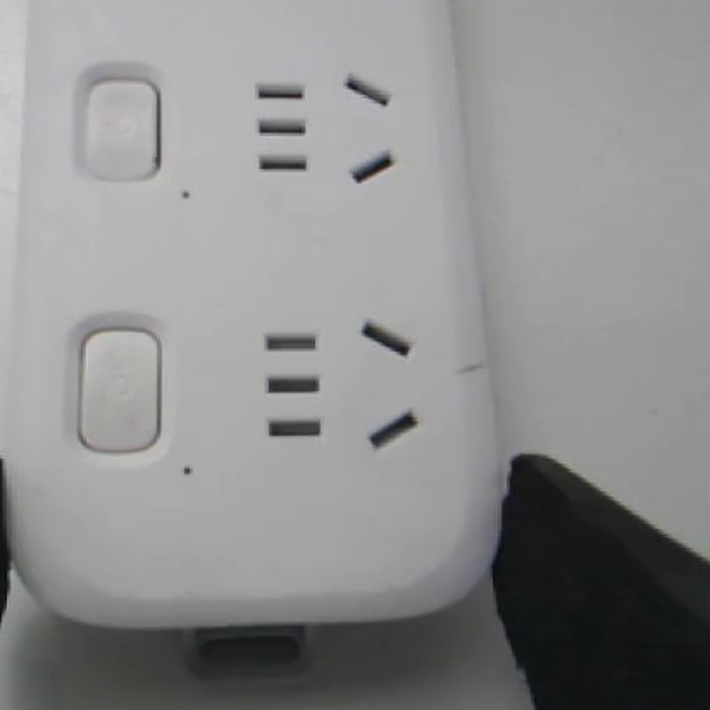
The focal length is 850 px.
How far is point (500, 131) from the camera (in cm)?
17.6
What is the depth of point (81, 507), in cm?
11.7
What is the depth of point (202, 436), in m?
0.121
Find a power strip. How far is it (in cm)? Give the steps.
Location: (249, 442)
Endpoints: (18, 288), (476, 288)
Span in the image = 476 - 18 = 458 px
Physical span: about 7.0 cm
Depth = focal length * physical span / span in the image = 850 * 7.0 / 458 = 13.0 cm
